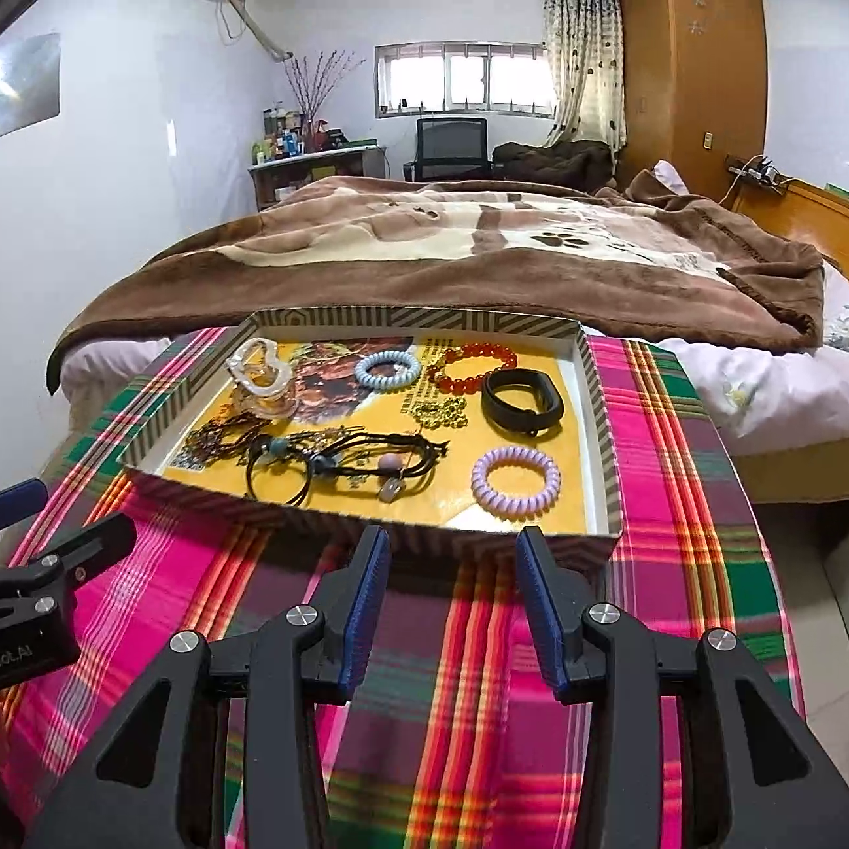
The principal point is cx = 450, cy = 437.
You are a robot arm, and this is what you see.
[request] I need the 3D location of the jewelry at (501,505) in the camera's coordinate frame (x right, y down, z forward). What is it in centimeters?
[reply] (3.0, 3.8, 22.4)
